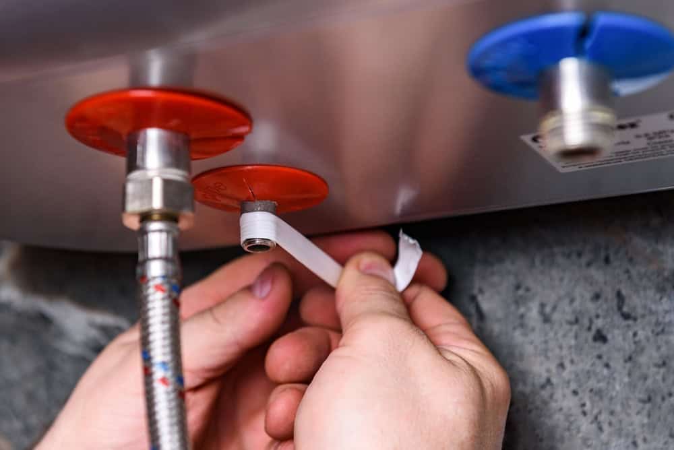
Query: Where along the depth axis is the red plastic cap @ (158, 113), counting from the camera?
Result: Close to 32.8 centimetres.
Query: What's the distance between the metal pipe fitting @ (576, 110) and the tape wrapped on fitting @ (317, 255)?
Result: Around 15.5 centimetres, point to point.
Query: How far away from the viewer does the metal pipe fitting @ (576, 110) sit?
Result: Approximately 30.4 centimetres.
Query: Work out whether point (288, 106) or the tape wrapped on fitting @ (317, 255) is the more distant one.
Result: The tape wrapped on fitting @ (317, 255) is further.
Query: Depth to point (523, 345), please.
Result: Approximately 48.1 centimetres.
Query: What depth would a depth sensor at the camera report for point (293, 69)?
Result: I'd estimate 31.6 centimetres.
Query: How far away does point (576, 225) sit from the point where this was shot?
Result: Point (576, 225) sits about 48.2 centimetres away.
